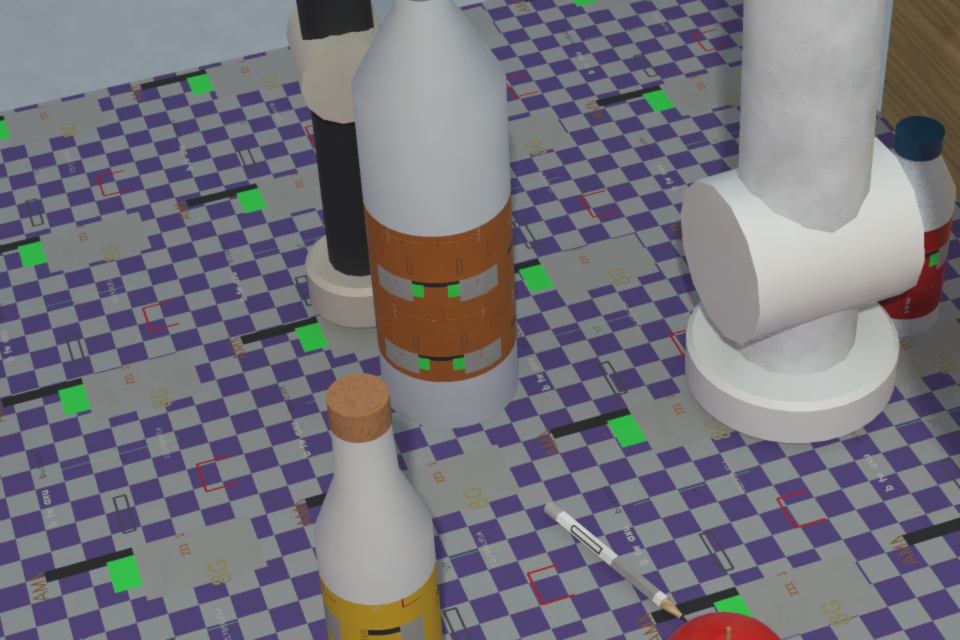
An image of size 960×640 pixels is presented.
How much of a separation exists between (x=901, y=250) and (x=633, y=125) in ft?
1.175

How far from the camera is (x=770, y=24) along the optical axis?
1061mm

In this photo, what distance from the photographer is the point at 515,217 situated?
4.570 ft

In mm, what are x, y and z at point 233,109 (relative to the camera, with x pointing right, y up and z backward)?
(-189, 161, -1508)

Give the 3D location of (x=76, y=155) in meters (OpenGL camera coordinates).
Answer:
(-0.302, 0.123, -1.472)

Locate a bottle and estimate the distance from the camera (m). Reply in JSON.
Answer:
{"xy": [373, 527], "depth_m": 0.955}

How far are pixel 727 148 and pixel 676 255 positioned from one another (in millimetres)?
130

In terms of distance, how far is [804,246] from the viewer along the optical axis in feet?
3.715

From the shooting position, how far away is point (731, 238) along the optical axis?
1.143 m

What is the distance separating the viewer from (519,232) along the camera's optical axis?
138.0cm

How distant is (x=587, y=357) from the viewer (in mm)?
1280

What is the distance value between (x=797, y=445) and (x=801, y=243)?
0.146 m

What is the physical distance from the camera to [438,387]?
121.3 centimetres

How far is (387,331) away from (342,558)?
263 millimetres

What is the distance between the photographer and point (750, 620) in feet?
3.372

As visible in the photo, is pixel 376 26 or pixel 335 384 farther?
pixel 376 26

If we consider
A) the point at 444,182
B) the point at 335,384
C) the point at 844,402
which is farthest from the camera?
the point at 844,402

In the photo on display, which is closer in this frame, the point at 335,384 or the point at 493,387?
the point at 335,384
